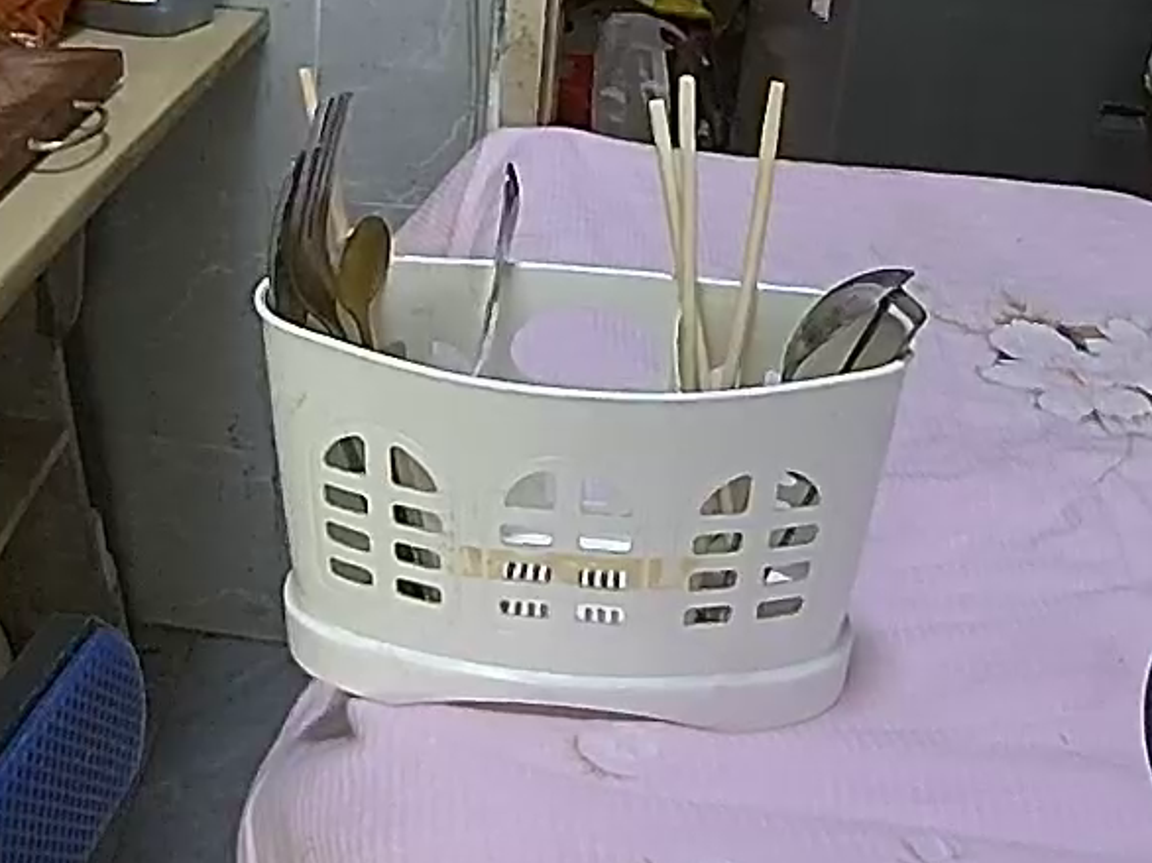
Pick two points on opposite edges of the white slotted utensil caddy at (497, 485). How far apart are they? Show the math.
Actual size ≈ 17.5 cm
Edges: (280, 468), (869, 516)
Size in pixels = √((869 − 280)² + (516 − 468)²) = 591 px
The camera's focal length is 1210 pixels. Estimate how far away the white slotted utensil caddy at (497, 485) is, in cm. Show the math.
Depth = focal length × actual size ÷ size in pixels = 1210 × 17.5 ÷ 591 = 35.8 cm
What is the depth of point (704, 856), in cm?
29.6
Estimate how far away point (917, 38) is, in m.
1.418
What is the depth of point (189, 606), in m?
1.302
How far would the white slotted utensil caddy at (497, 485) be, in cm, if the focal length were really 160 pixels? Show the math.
Depth = focal length × actual size ÷ size in pixels = 160 × 17.5 ÷ 591 = 4.7 cm
